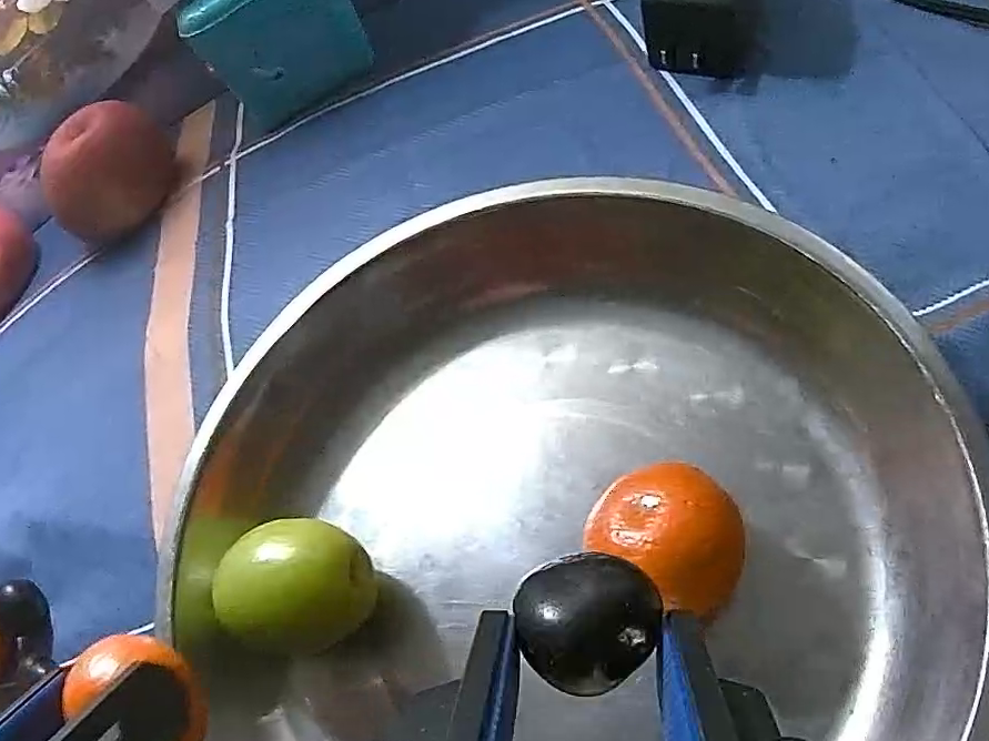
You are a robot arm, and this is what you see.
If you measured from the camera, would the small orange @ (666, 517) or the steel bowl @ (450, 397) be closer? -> The small orange.
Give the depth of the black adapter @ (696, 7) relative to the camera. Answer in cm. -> Approx. 22.0 cm.
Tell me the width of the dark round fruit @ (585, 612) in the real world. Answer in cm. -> Approx. 2.7 cm.
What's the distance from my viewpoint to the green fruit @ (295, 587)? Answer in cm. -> Approx. 17.0 cm.
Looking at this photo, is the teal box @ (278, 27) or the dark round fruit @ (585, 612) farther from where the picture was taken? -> The teal box.
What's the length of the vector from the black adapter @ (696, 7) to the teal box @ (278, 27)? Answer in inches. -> Approx. 7.6 in.
